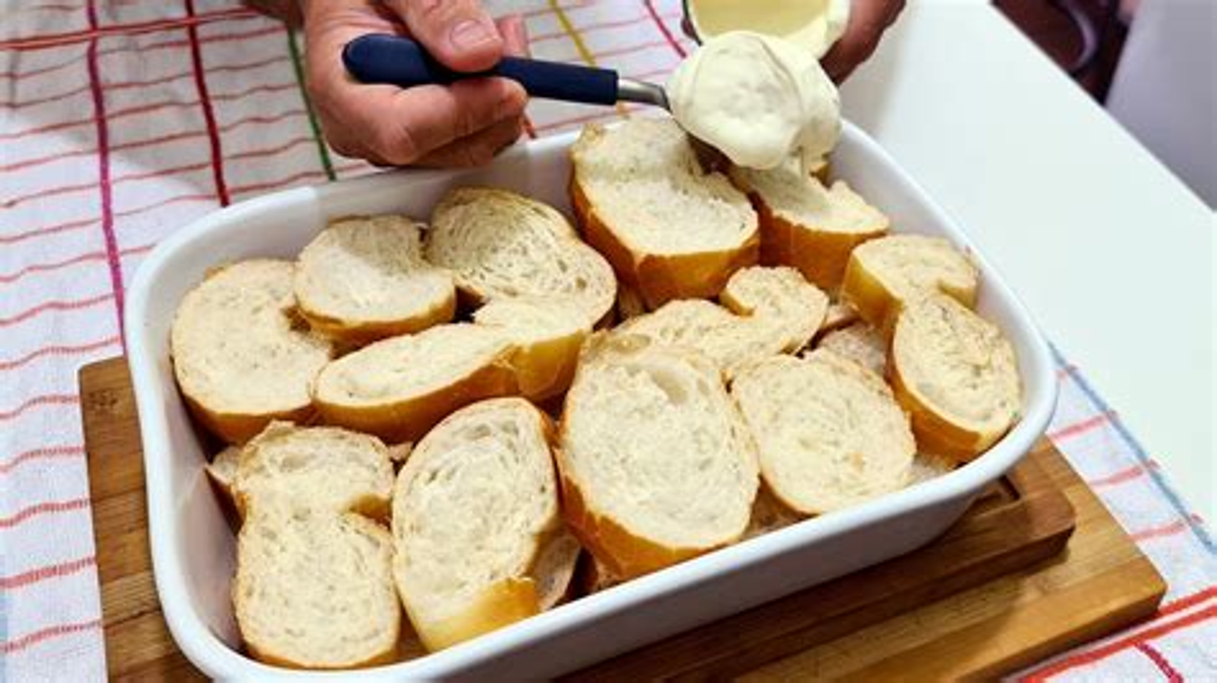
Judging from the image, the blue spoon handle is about 9.0 centimeters long.
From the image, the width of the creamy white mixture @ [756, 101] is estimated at 5.8 centimeters.
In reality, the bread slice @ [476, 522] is 4.7 centimeters wide.
